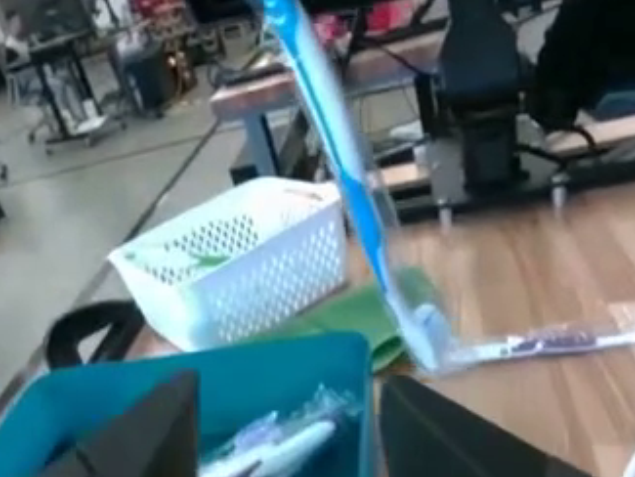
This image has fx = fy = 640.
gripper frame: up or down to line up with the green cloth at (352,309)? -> Move down.
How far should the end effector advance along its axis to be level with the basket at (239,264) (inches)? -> It's 15.8 inches.
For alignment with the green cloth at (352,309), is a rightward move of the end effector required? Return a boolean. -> true
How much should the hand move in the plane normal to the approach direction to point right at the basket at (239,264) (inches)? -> You'd move 0.4 inches to the left and 3.6 inches down.
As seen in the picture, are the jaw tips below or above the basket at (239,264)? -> In the picture, the jaw tips are below the basket at (239,264).
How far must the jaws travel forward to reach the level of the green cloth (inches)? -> 16.0 inches or so.
